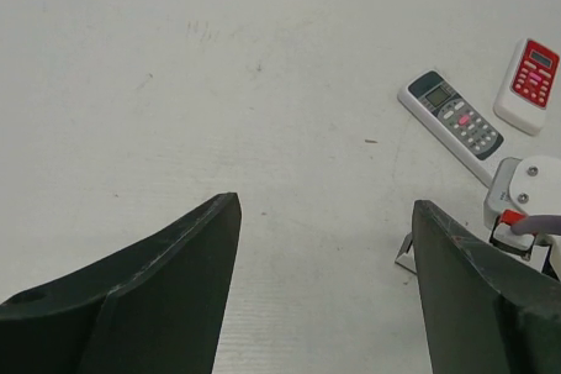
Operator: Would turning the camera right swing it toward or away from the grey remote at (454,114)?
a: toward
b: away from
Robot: a
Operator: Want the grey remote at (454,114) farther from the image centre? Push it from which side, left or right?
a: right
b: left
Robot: b
